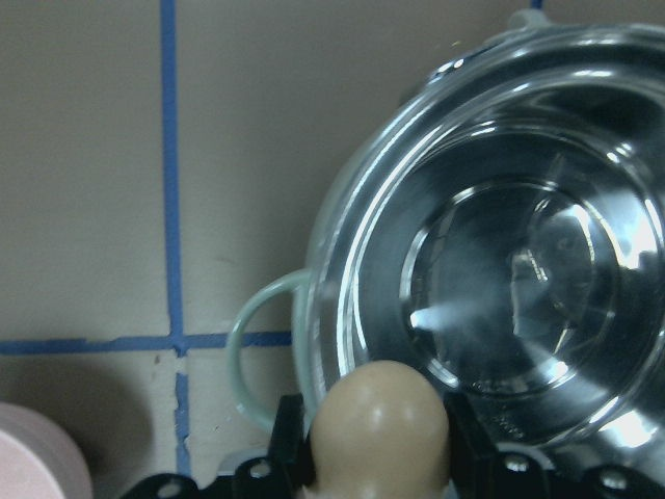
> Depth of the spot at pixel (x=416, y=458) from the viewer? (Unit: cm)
13.0 cm
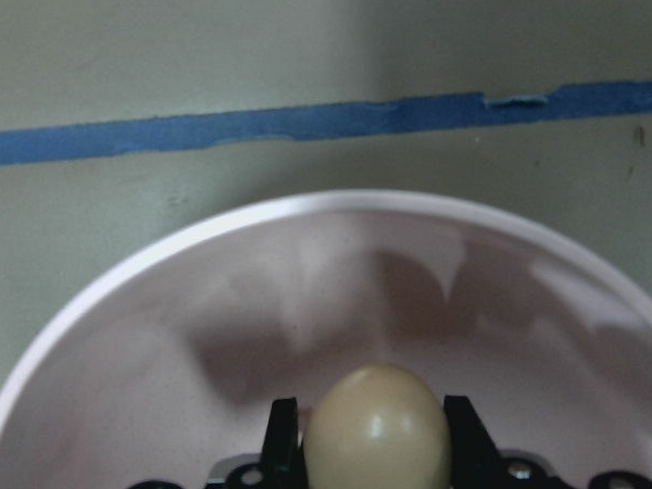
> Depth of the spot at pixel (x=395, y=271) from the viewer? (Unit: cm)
15.3 cm
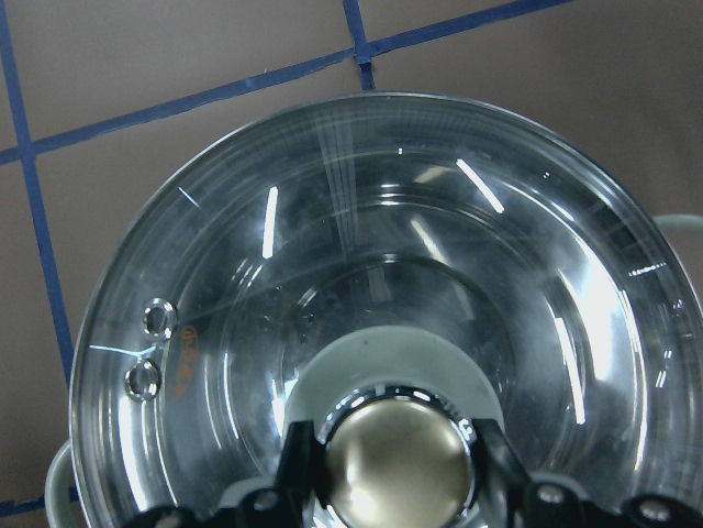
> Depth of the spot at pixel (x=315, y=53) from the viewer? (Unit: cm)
34.0 cm
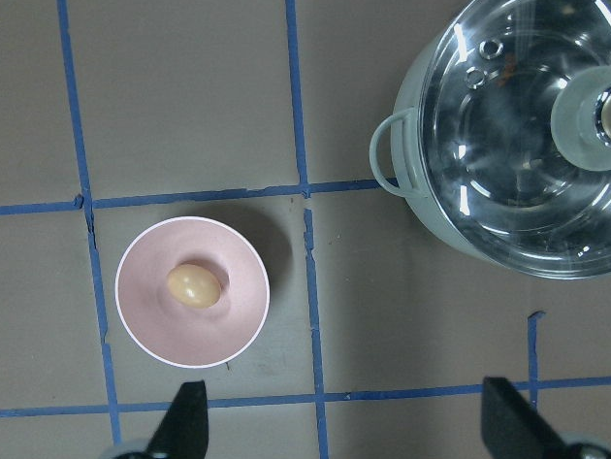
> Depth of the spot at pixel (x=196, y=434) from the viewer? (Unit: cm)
13.2 cm
